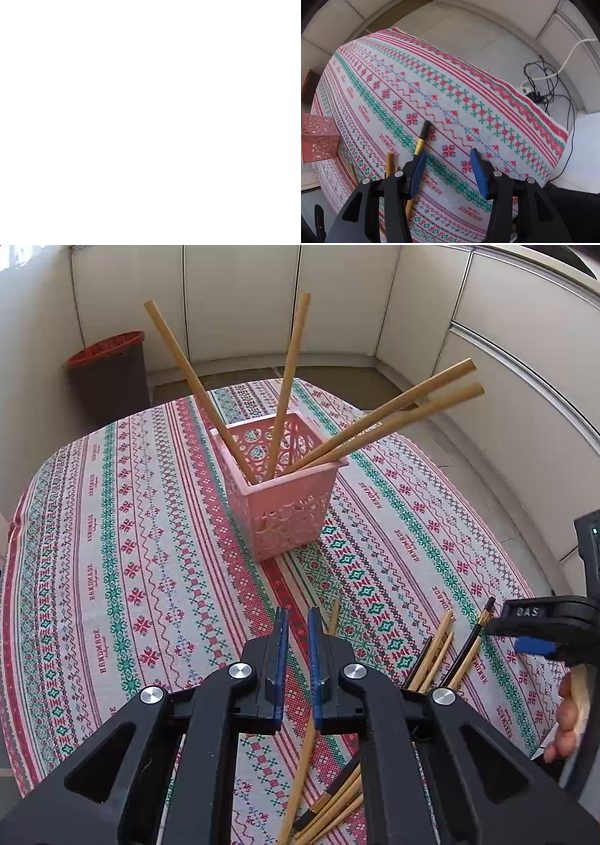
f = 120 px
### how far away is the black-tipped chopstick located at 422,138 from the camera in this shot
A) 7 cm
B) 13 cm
B

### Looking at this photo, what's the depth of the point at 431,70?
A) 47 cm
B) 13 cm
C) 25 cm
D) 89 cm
B

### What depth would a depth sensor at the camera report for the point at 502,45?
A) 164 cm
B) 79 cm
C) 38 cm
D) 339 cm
C

